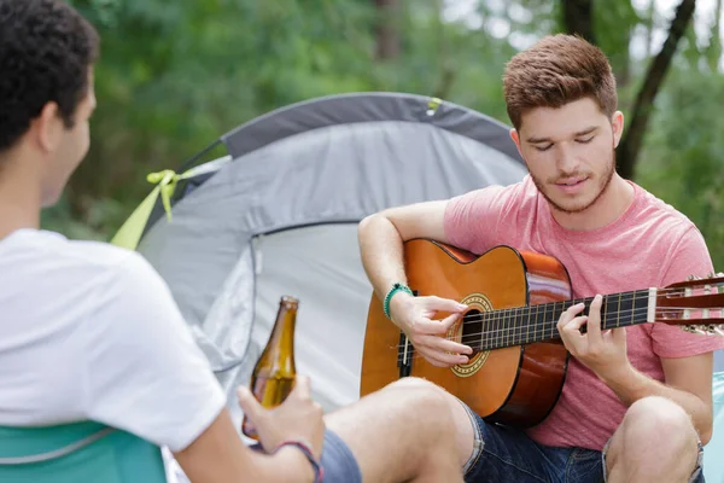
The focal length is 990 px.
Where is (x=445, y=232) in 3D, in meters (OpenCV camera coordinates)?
(0.21, -0.02, 2.50)

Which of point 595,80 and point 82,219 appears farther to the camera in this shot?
point 82,219

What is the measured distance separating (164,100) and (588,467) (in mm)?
4557

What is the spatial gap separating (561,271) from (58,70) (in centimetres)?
120

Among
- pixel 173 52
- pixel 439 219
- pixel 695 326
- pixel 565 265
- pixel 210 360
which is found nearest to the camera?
pixel 695 326

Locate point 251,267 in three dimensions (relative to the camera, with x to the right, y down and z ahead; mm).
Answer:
(-360, 85, 3229)

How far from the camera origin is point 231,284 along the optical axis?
10.5 ft

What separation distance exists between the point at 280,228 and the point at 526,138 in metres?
1.26

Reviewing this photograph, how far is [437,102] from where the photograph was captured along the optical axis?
320 centimetres

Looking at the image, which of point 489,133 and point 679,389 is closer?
point 679,389

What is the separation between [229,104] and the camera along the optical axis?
20.4ft

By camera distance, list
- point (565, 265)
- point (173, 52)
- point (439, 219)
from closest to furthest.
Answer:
point (565, 265), point (439, 219), point (173, 52)

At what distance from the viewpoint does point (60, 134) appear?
1.27m

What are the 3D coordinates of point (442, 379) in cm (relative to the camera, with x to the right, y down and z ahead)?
(19, 33, 234)

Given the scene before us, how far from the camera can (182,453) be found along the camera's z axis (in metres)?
1.25

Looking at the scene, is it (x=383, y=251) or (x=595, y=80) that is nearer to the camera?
(x=595, y=80)

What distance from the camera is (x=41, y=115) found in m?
1.25

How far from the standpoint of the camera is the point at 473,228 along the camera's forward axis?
2.41 m

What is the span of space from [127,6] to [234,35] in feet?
2.49

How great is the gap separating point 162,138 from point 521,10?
2.93m

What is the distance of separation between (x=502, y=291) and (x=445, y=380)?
27 centimetres

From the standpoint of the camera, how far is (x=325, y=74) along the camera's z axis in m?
6.75

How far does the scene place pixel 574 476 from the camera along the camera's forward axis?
2.00 m
